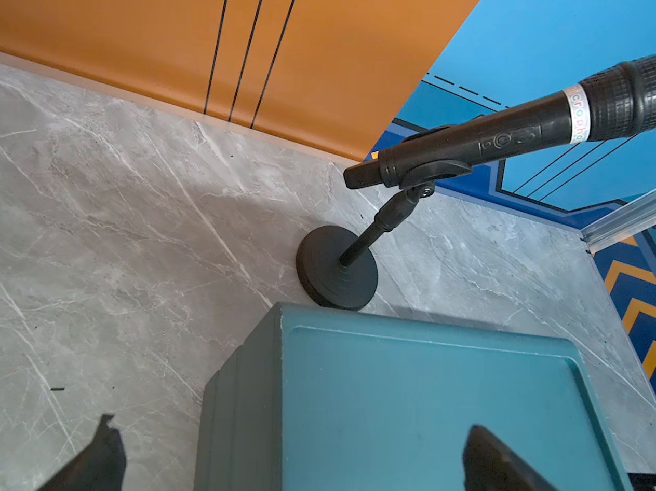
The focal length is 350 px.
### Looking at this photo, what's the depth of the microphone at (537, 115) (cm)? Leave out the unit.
26

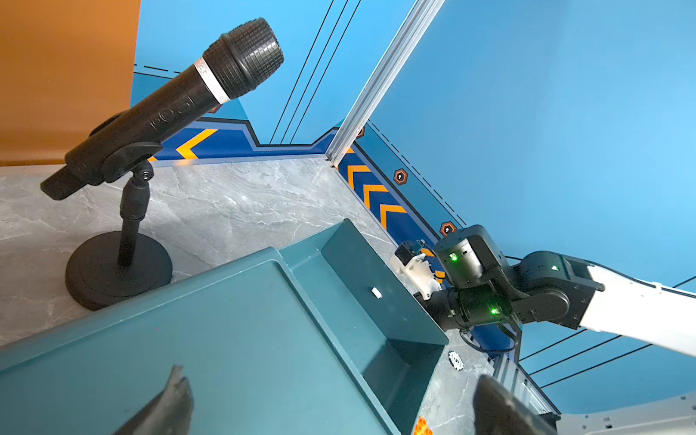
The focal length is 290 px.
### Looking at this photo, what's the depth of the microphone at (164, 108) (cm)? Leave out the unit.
24

